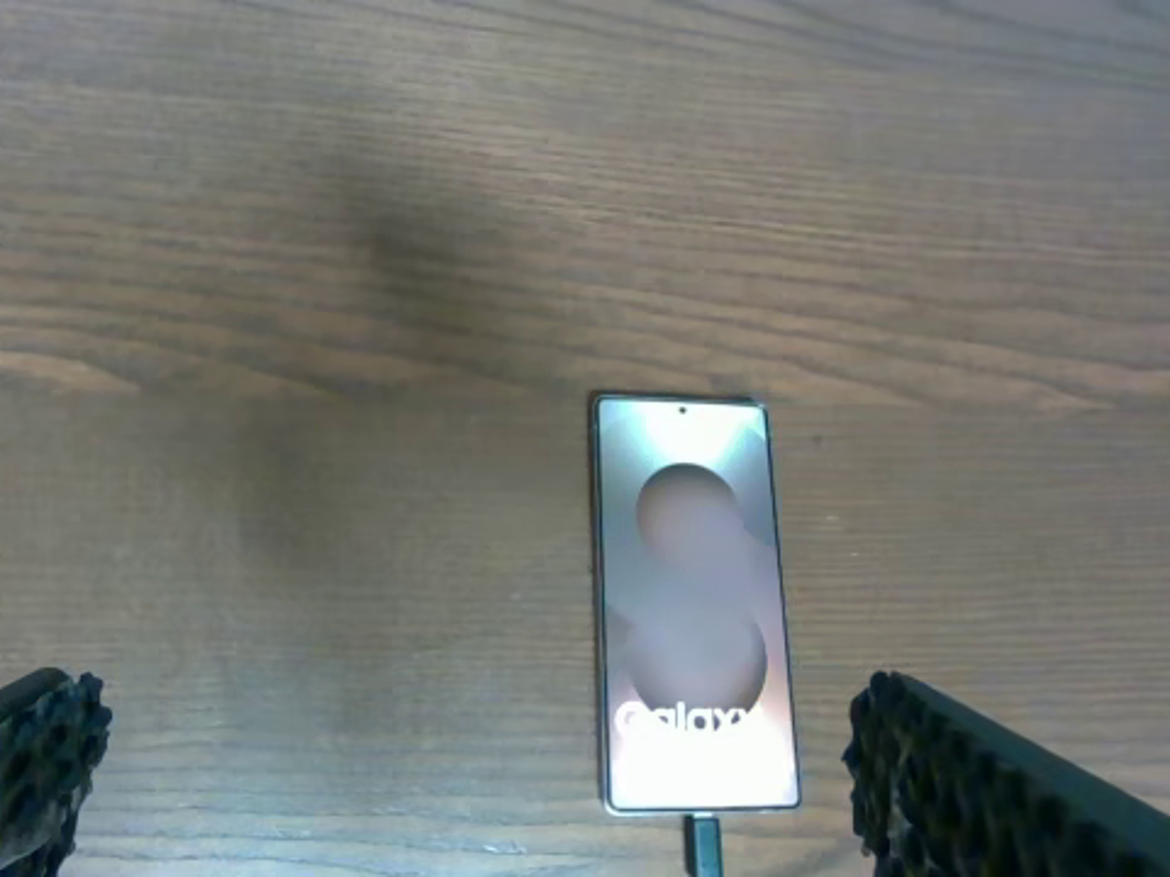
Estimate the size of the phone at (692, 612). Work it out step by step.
Physical span: about 16.1 cm
Edges: (683, 399), (702, 810)
Apparent span = sqrt((702 - 683)^2 + (810 - 399)^2) = 411 px
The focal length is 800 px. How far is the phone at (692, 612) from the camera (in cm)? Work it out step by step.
Depth = focal length * physical span / apparent span = 800 * 16.1 / 411 = 31.3 cm
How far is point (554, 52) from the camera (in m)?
0.39
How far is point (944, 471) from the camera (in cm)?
35.8
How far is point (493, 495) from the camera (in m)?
0.32
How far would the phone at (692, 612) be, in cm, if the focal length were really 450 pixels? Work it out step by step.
Depth = focal length * physical span / apparent span = 450 * 16.1 / 411 = 17.6 cm
